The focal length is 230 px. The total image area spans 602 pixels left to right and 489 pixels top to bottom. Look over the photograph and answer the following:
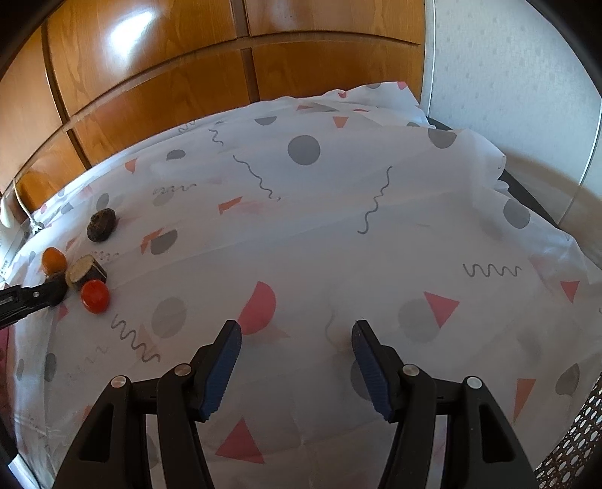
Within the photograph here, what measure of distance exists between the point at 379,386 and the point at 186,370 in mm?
71

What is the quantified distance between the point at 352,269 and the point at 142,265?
0.172m

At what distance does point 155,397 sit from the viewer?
62mm

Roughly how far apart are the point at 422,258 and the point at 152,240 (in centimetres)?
22.9

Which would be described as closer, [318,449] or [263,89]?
[318,449]

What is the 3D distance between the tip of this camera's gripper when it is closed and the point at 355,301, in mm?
38

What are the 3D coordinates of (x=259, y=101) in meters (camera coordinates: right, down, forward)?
(-0.068, -0.298, 0.351)

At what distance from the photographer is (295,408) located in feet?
0.327

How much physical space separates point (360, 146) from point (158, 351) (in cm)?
22.7

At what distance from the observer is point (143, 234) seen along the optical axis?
0.644ft

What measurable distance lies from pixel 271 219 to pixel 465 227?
0.553 ft

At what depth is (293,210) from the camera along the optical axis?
18.7 cm

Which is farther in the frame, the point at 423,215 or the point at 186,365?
the point at 423,215

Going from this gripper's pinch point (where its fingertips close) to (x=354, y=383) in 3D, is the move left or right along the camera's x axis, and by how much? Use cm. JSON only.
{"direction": "right", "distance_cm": 2.9}

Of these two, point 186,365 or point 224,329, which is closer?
point 186,365

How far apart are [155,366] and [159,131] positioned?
41.4 cm

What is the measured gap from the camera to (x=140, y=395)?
0.197 feet

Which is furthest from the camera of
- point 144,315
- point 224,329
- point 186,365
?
point 144,315

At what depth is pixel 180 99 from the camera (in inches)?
11.79

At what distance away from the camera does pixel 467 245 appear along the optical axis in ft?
0.493

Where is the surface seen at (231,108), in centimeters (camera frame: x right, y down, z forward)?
(-11.7, -28.2, 34.4)

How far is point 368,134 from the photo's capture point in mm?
178

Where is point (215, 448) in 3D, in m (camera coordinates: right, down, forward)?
(-0.042, 0.096, 0.086)

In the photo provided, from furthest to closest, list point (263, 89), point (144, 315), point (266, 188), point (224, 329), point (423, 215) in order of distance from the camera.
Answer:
point (263, 89)
point (266, 188)
point (423, 215)
point (144, 315)
point (224, 329)

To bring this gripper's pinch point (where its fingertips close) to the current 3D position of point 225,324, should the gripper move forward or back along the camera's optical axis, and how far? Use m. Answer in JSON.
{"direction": "back", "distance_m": 0.021}

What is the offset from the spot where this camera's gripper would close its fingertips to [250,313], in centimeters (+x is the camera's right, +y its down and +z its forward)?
(-2.9, -0.6, 0.6)

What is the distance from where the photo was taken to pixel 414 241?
157 mm
